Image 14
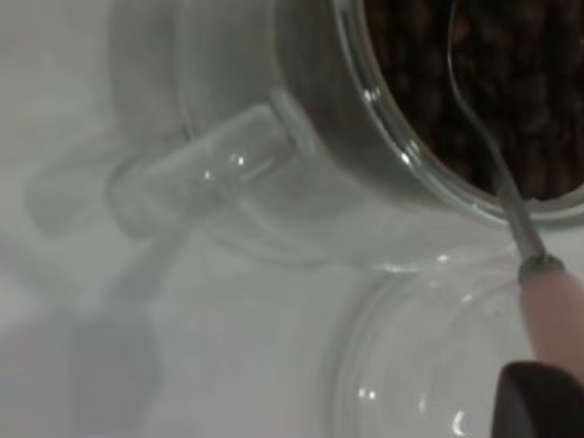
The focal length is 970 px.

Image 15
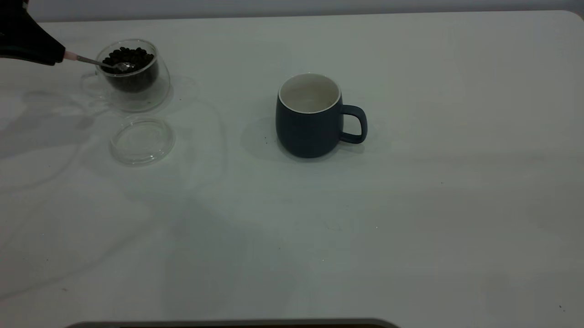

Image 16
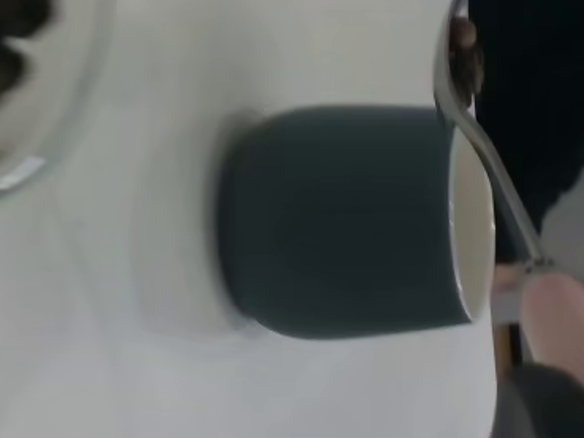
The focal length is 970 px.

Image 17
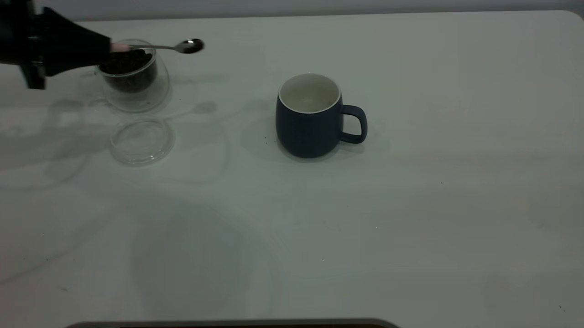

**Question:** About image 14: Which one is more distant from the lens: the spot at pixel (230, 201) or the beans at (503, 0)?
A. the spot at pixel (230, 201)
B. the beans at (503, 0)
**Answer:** A. the spot at pixel (230, 201)

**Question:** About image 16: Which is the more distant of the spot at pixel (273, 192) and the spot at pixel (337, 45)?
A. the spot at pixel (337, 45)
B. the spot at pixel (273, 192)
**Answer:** A. the spot at pixel (337, 45)

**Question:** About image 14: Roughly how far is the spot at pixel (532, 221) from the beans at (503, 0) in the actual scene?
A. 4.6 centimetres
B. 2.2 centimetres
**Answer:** A. 4.6 centimetres

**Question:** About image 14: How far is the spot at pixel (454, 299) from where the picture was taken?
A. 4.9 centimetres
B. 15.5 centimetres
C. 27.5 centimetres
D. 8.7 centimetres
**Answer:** C. 27.5 centimetres

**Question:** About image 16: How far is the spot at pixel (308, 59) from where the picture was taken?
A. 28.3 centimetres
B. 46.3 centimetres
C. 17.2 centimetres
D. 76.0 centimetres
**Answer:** B. 46.3 centimetres

